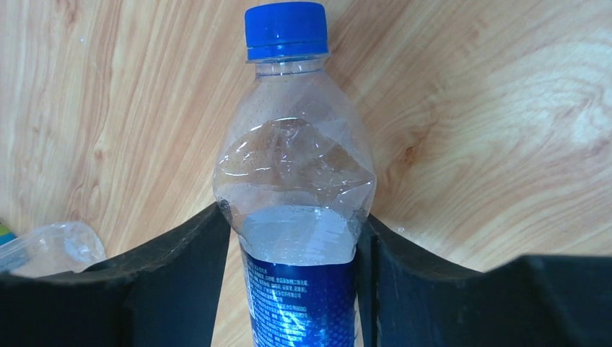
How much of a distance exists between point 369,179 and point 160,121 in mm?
146

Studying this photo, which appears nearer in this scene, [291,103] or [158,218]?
[291,103]

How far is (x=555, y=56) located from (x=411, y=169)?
64 millimetres

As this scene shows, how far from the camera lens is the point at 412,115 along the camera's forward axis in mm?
131

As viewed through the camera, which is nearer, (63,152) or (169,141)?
(169,141)

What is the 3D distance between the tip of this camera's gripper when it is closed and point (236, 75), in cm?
7.5

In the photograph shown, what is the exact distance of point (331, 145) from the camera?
10.9 centimetres

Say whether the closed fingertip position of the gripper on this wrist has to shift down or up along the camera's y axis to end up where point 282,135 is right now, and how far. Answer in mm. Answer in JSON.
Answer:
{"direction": "up", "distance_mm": 31}

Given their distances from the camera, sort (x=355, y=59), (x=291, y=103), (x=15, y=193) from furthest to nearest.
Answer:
(x=15, y=193), (x=355, y=59), (x=291, y=103)

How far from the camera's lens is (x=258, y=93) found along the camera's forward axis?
11.4 centimetres

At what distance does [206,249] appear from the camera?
11.5cm

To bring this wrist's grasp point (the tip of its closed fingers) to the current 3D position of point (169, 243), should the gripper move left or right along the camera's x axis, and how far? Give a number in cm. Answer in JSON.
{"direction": "left", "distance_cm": 3.4}

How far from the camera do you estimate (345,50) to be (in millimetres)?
134

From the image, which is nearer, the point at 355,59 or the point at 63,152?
the point at 355,59

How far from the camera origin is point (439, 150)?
0.131 meters

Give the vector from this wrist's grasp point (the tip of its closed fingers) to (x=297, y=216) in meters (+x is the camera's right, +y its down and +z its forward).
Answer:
(0.004, -0.002, -0.037)

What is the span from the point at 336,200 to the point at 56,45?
23.7cm

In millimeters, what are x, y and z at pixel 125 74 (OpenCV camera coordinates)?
(-114, -62, 197)

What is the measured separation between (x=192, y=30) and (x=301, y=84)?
0.090 m

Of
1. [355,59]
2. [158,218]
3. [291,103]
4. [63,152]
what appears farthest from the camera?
[63,152]

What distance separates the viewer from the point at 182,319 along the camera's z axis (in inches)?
3.69

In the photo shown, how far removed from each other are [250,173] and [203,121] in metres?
0.085

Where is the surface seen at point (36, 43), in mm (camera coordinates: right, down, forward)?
(-197, -95, 227)

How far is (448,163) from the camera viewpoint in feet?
0.429

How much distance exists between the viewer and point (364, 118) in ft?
0.460

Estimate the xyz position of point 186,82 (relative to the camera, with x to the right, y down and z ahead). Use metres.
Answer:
(-0.067, -0.051, 0.177)
